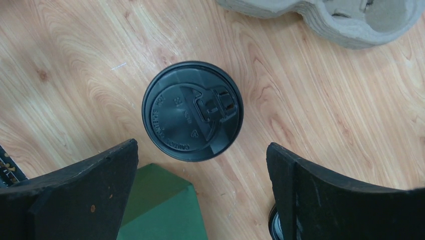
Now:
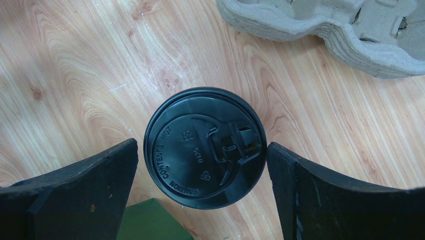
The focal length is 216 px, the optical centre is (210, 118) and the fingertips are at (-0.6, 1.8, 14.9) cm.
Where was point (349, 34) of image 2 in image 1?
[322, 10]
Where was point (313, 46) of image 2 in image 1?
[294, 21]
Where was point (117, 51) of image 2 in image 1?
[115, 32]
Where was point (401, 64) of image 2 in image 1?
[364, 36]
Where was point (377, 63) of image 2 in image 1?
[345, 36]
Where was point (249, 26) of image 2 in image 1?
[236, 6]
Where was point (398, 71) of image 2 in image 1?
[362, 42]
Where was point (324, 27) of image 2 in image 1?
[301, 5]
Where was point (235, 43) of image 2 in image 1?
[225, 21]
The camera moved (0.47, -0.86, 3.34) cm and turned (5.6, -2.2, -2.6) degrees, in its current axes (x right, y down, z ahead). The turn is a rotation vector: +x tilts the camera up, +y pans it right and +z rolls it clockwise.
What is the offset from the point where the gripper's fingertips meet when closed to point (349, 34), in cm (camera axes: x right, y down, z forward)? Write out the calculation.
Match in image 1: (322, 10)
Lens distortion: small
Corrected for the turn = (322, 10) rotated by (-5.6, 2.2, 2.6) degrees = (332, 38)
Parallax in x = 332 - 349 = -17 px
Pixels from centre = 332 - 210 = 122 px
Depth = (focal length * move right - pixels from centre * move ahead) / parallax = (216 * 0.47 - 122 * 3.34) / (-17) = (101.52 - 407.48) / (-17) = -305.96 / (-17) = 18.0 cm
Right of the camera: about 11.8 cm
Down from the camera: about -7.1 cm
Offset = (right, down, depth) - fingertips = (11.8, -7.1, 18.0) - (-0.6, 1.8, 14.9) = (12.4, -8.9, 3.1) cm
Is that point where the fingertips would close? no
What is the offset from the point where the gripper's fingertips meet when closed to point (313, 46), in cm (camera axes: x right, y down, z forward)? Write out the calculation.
Match in image 1: (294, 21)
Lens distortion: small
Corrected for the turn = (294, 21) rotated by (-5.6, 2.2, 2.6) degrees = (304, 48)
Parallax in x = 304 - 313 = -9 px, too small to triangulate
Depth: about 24.8 cm
Right of the camera: about 12.0 cm
Down from the camera: about -8.4 cm
Offset = (right, down, depth) - fingertips = (12.0, -8.4, 24.8) - (-0.6, 1.8, 14.9) = (12.6, -10.2, 9.9) cm
Is that point where the fingertips would close? no
